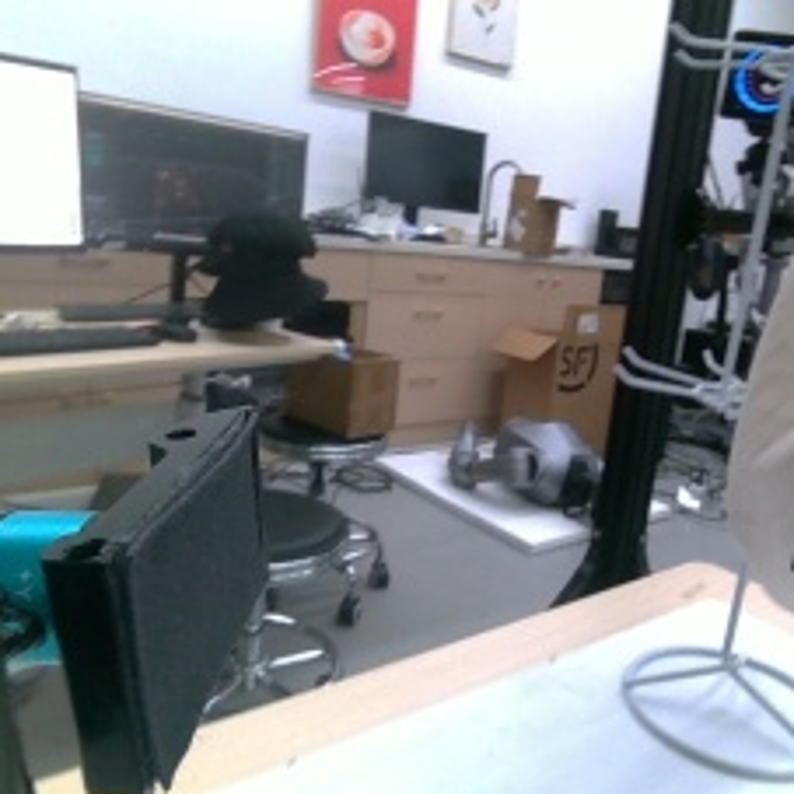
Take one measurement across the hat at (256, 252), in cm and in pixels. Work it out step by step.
True size ≈ 22.4 cm
Edges: (250, 211), (267, 318)
Apparent size = sqrt((267 - 250)^2 + (318 - 211)^2) = 108 px
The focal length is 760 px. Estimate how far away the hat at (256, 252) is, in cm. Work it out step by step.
Depth = focal length * true size / apparent size = 760 * 22.4 / 108 = 157.6 cm
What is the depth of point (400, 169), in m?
3.362
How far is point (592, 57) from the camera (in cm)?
402.2
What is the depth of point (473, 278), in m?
3.203
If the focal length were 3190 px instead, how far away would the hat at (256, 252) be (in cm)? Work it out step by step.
Depth = focal length * true size / apparent size = 3190 * 22.4 / 108 = 661.6 cm
